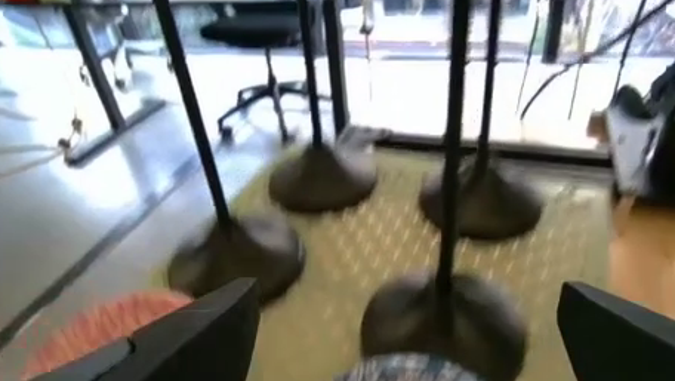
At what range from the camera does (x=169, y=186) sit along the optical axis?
2.192 m

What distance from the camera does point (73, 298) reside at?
165.1 cm

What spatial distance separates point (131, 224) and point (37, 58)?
2647 millimetres

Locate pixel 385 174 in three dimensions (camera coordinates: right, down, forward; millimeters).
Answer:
(31, -10, 305)

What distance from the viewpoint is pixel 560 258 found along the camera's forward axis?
0.746 feet

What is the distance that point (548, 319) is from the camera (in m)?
0.198

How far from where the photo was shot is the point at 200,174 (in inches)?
88.74

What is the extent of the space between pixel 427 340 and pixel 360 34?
10.032 feet

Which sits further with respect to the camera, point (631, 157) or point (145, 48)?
point (145, 48)

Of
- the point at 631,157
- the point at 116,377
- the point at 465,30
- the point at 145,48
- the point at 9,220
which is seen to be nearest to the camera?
the point at 116,377

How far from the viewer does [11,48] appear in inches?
161.10

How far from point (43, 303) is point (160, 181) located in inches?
29.51

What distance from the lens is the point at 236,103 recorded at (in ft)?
9.175

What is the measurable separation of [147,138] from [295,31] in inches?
40.92

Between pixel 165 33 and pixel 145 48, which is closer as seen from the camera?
pixel 165 33

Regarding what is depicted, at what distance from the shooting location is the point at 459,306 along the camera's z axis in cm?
18.1

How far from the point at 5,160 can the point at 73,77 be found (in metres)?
1.141

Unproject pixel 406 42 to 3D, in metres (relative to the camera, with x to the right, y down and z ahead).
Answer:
(0.447, -0.950, 3.120)

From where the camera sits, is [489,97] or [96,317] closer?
[96,317]

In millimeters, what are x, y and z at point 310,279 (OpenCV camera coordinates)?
(-13, 44, 234)

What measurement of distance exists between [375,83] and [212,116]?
3.106 ft

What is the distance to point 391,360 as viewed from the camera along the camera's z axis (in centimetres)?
14.3

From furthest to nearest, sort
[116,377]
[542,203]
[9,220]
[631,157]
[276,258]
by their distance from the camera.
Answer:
1. [9,220]
2. [631,157]
3. [542,203]
4. [276,258]
5. [116,377]
